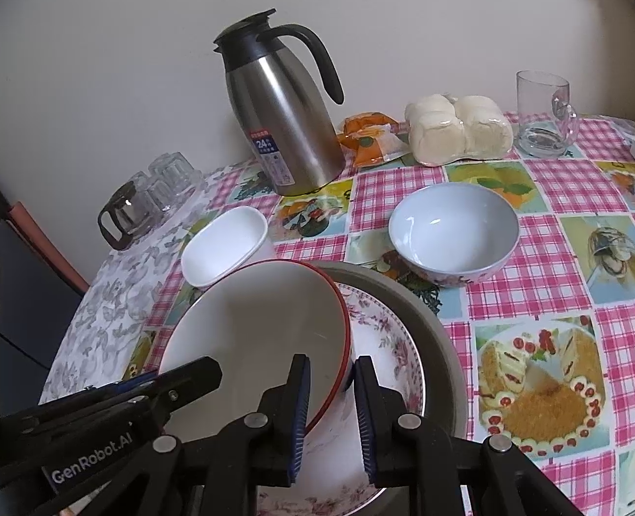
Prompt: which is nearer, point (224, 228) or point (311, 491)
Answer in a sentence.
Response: Measured from the camera, the closer of point (224, 228) and point (311, 491) is point (311, 491).

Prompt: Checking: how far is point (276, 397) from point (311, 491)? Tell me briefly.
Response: Straight-line distance, point (276, 397) to point (311, 491): 4.6 in.

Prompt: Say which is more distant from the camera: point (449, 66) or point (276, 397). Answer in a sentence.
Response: When point (449, 66) and point (276, 397) are compared by camera distance, the farther is point (449, 66).

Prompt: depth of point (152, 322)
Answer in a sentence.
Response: The range from the camera to point (152, 322) is 14.8 in.

